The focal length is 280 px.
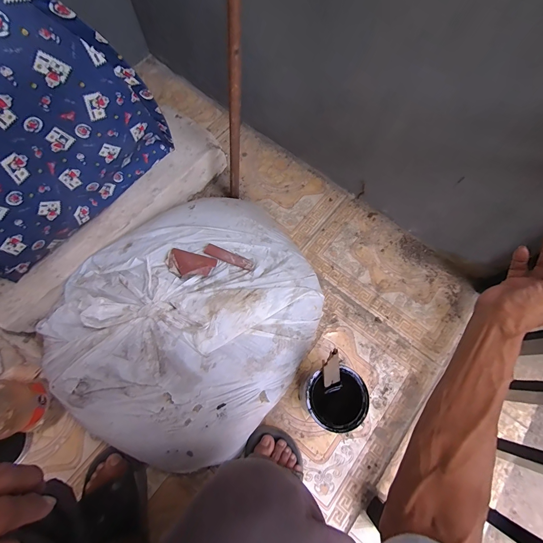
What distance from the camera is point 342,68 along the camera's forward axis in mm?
532

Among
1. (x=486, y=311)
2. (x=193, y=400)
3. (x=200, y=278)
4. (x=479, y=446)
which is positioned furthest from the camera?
(x=200, y=278)

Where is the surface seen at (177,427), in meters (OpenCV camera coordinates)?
(-0.159, 0.264, 0.480)

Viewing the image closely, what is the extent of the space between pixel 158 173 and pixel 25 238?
0.944ft

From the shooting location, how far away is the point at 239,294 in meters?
0.53

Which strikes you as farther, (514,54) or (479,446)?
(514,54)

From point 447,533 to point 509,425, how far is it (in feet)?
1.47

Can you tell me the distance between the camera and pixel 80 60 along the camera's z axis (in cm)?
38.1

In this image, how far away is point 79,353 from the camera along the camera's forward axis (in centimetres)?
52.2

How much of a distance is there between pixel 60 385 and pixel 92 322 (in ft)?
0.41

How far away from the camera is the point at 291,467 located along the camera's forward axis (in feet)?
1.68

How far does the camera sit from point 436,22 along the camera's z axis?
39.8 centimetres

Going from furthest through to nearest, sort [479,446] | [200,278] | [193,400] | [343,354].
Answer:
[343,354] > [200,278] > [193,400] > [479,446]

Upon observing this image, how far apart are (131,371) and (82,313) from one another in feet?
0.45

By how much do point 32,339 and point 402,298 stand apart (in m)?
0.83

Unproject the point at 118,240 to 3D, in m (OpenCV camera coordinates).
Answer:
(-0.323, -0.066, 0.600)

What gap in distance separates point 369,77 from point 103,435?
0.79 m

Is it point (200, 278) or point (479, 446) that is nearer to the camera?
point (479, 446)

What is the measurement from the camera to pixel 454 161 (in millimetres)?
489

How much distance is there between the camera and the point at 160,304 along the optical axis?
52.8 centimetres

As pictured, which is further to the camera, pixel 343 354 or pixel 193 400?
pixel 343 354

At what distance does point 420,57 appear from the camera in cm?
43.7

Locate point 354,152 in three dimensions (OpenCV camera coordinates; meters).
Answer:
(0.187, -0.268, 0.642)
